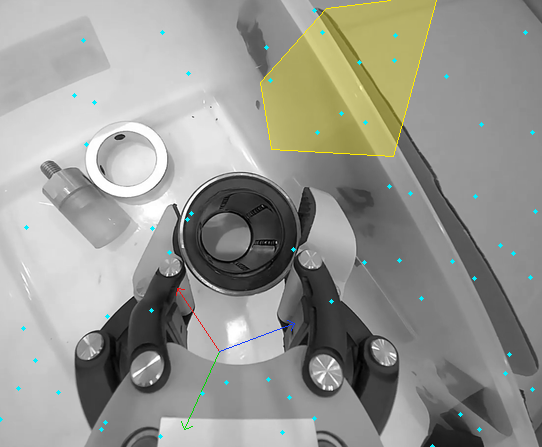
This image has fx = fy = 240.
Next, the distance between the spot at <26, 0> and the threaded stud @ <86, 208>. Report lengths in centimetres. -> about 9.5 cm
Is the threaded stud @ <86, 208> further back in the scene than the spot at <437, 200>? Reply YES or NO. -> YES
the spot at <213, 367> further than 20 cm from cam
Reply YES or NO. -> NO
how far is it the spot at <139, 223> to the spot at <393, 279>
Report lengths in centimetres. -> about 15.3 cm
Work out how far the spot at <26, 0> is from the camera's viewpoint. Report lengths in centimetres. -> about 6.5 cm
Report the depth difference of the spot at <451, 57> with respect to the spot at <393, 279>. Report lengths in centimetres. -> about 4.8 cm
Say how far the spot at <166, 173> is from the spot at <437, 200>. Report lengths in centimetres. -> about 15.1 cm
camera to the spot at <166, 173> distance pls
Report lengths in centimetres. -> about 15.6 cm
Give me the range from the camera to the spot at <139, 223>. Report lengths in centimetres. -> about 14.9 cm
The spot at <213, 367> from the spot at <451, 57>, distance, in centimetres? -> about 24.8 cm
